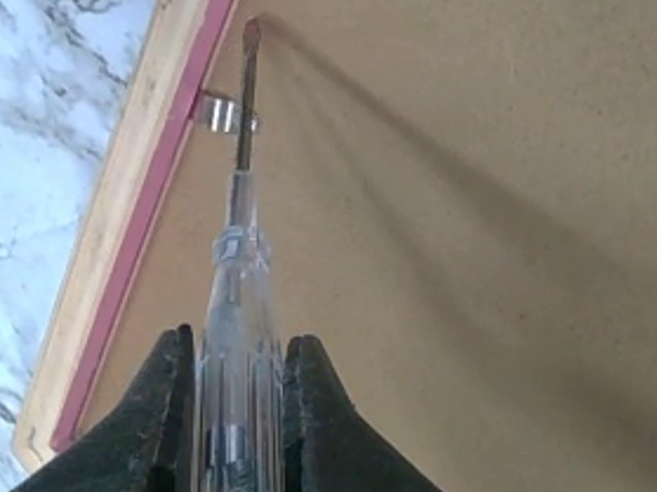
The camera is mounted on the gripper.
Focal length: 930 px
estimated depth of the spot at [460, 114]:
7.1 in
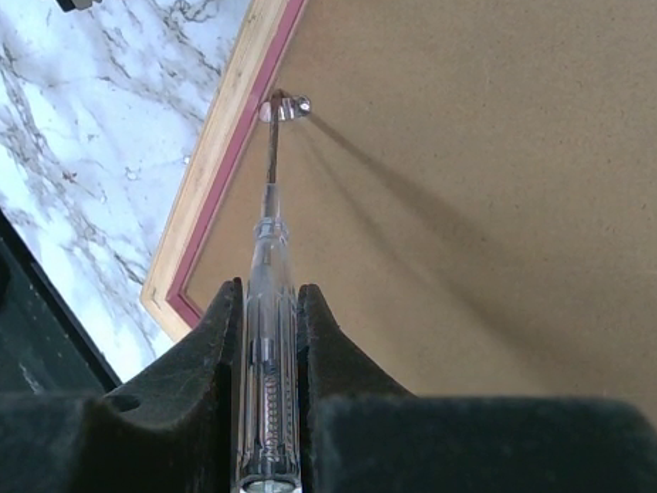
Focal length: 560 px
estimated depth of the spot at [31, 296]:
14.4 in
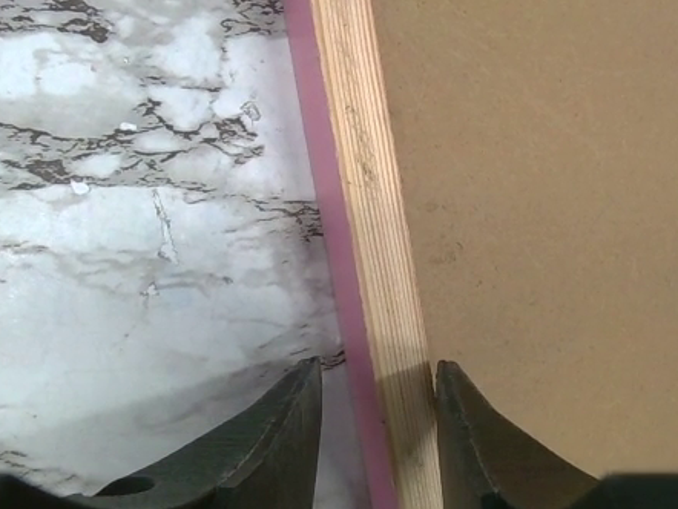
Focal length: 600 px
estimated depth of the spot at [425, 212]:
6.6 in
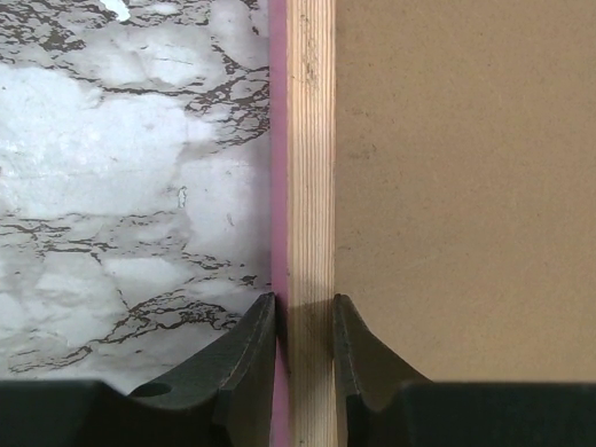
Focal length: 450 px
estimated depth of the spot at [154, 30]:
5.4 in
